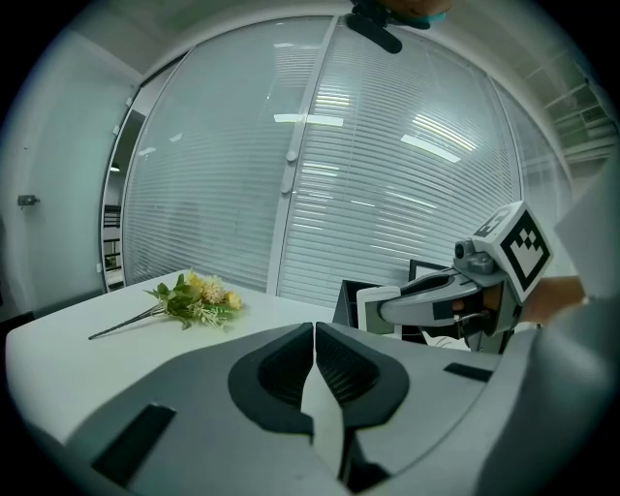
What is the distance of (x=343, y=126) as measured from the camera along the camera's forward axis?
15.13 inches

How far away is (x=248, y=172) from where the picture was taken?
0.424 meters

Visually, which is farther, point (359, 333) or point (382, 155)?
point (382, 155)

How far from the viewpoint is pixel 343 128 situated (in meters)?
0.386

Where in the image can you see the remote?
[376,306]

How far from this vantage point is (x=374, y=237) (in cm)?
42.8

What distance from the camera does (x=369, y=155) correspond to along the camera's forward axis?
39.4 cm

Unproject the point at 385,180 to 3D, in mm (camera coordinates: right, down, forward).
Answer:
(227, -213, 401)

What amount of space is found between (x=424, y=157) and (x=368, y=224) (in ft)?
1.049

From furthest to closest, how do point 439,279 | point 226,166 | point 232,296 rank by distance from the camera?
point 226,166 → point 232,296 → point 439,279

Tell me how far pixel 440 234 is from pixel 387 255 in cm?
21.0

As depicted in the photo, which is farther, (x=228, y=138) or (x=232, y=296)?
(x=228, y=138)

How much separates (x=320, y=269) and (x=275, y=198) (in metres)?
0.263

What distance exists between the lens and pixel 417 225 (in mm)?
409

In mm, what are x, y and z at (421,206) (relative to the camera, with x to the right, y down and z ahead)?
(357, -139, 399)

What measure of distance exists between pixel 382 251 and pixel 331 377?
0.418 meters

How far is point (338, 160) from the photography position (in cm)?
40.5

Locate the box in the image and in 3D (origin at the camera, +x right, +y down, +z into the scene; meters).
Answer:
[346,294], at (0.061, 0.081, 0.250)

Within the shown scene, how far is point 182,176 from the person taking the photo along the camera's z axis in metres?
0.444
